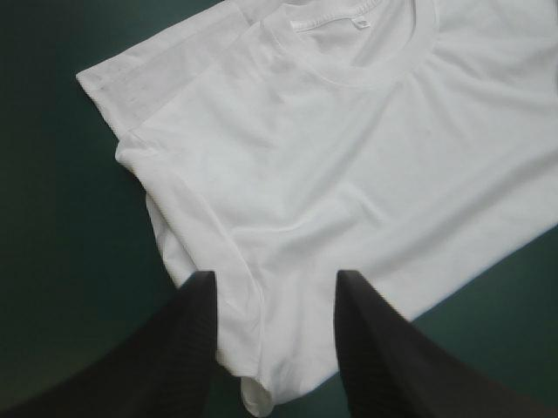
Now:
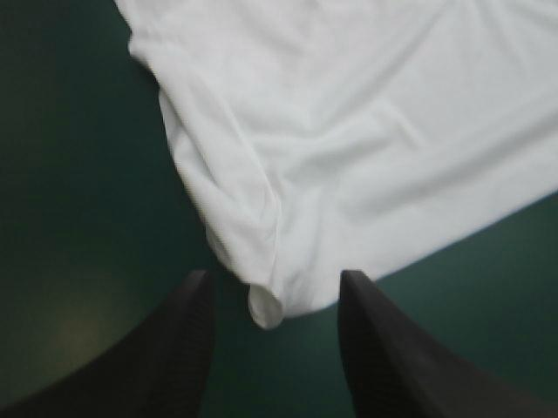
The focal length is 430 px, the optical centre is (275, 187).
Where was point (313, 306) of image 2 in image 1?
[301, 391]
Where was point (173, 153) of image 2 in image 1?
[161, 251]
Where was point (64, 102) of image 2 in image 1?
[55, 211]
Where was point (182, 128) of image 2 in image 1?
[168, 228]
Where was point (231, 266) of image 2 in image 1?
[222, 361]
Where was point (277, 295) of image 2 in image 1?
[266, 385]
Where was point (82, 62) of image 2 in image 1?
[70, 172]
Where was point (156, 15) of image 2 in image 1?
[137, 123]
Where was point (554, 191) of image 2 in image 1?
[508, 255]
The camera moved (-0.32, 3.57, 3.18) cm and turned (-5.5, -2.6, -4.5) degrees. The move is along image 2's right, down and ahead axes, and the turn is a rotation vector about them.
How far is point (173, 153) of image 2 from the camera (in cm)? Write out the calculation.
Match in image 1: (161, 251)
Lens distortion: small
Without the rotation = (161, 251) rotated by (5.5, 2.6, 4.5) degrees = (180, 201)
Disparity in y = 201 - 153 = 48 px
Pixels from centre = 201 - 187 = 14 px
Depth = (focal length × move down - pixels from centre × move ahead) / disparity = (430 × 3.57 - 14 × 3.18) / 48 = (1535.1 - 44.52) / 48 = 1490.58 / 48 = 31.1 cm
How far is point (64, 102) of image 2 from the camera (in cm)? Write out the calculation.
Match in image 1: (55, 211)
Lens distortion: small
Without the rotation = (55, 211) rotated by (5.5, 2.6, 4.5) degrees = (79, 153)
Disparity in y = 153 - 102 = 51 px
Pixels from centre = 153 - 187 = -34 px
Depth = (focal length × move down - pixels from centre × move ahead) / disparity = (430 × 3.57 - (-34) × 3.18) / 51 = (1535.1 - (-108.12)) / 51 = 1643.22 / 51 = 32.2 cm
